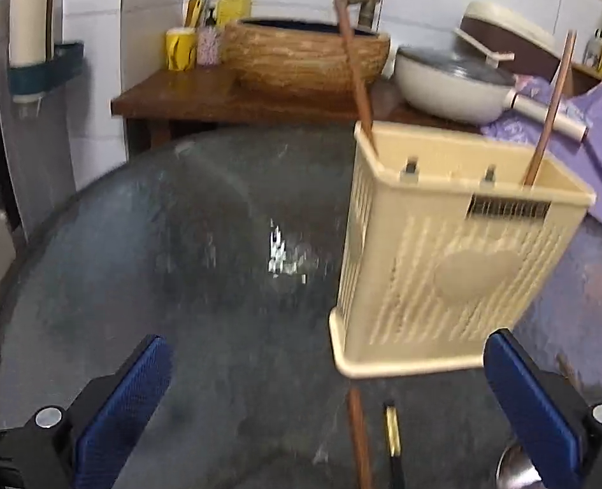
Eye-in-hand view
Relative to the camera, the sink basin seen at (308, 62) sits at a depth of 68.9 cm.
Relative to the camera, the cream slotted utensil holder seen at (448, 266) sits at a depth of 20.2 cm.
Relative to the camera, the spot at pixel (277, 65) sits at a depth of 70.4 cm.
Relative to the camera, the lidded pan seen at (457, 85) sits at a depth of 67.9 cm.
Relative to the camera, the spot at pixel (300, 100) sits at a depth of 75.1 cm.
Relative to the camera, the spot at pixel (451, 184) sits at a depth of 17.0 cm.
